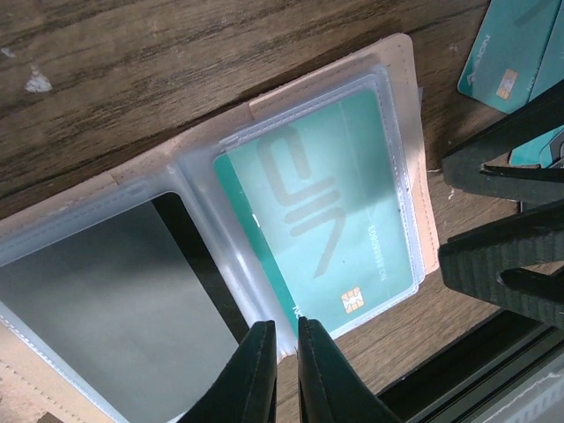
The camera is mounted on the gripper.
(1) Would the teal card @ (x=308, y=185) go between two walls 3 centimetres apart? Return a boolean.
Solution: False
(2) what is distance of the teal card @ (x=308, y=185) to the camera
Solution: Maybe 11.0 centimetres.
